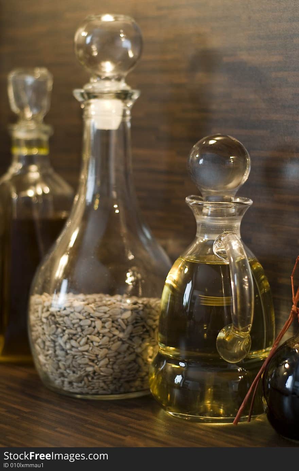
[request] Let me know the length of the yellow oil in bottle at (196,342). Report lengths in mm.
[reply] about 109 mm
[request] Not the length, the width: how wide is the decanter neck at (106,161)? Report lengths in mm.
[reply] about 36 mm
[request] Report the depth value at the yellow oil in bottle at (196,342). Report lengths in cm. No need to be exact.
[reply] about 65 cm
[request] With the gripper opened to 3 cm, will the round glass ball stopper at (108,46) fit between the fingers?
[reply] no
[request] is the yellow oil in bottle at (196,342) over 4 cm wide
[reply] yes
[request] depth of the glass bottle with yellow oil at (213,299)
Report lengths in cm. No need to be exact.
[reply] about 65 cm
